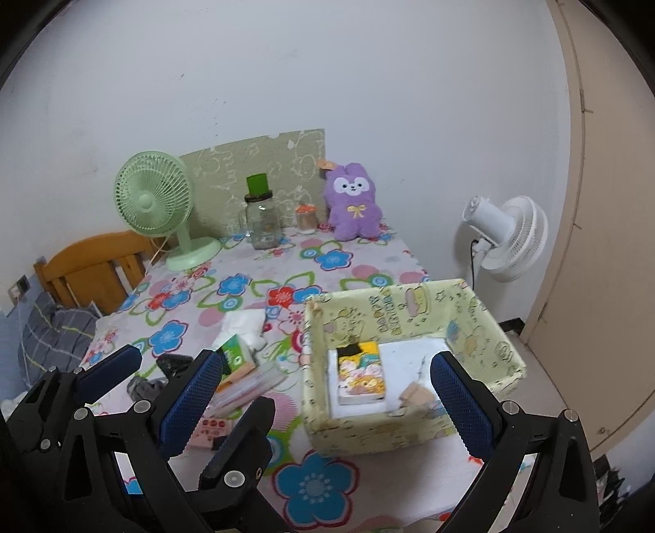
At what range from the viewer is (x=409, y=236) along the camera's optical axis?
797mm

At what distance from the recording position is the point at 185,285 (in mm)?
521

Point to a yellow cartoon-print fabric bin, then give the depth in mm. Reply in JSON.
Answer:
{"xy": [413, 303], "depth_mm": 286}

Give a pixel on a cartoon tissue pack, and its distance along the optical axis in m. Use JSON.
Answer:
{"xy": [362, 373], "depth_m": 0.261}

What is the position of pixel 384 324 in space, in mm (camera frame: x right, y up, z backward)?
(72, -53, -298)

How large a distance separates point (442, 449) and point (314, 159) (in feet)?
2.295

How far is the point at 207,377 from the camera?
0.092m

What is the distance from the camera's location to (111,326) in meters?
0.405

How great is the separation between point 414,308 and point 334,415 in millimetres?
156

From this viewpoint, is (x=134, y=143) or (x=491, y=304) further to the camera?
(x=491, y=304)

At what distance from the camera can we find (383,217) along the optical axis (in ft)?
2.478

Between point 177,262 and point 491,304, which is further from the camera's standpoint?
point 491,304

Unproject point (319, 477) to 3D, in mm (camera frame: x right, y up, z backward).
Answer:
(-6, -193, -193)

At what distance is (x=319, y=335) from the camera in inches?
10.81

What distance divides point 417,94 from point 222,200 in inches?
26.03

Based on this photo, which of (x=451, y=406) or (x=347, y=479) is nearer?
(x=451, y=406)

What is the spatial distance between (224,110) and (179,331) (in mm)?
582

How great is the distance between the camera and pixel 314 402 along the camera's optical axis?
0.174 m

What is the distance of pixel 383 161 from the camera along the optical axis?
0.662 meters
